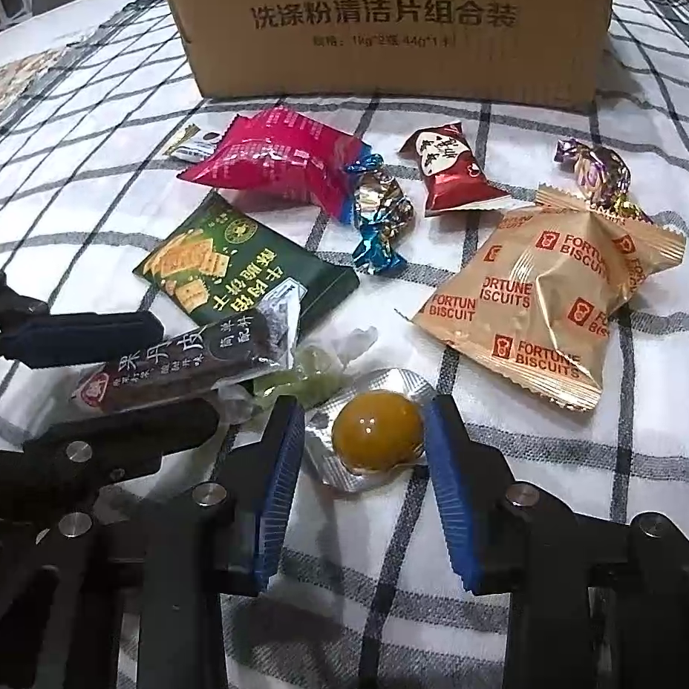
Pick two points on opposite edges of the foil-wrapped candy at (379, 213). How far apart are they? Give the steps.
Actual size ≈ 2.4 cm
Endpoints: (353, 215), (412, 211)
Apparent size = sqrt((412 - 353)^2 + (215 - 211)^2) = 59 px
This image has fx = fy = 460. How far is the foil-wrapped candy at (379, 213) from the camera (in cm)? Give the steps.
Distance from the camera = focal length * actual size / apparent size = 460 * 2.4 / 59 = 18.7 cm
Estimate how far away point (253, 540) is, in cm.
7.0
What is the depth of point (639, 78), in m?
0.240
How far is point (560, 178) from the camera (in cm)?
19.0
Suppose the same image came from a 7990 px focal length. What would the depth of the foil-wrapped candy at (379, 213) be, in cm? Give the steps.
Distance from the camera = focal length * actual size / apparent size = 7990 * 2.4 / 59 = 325.0 cm
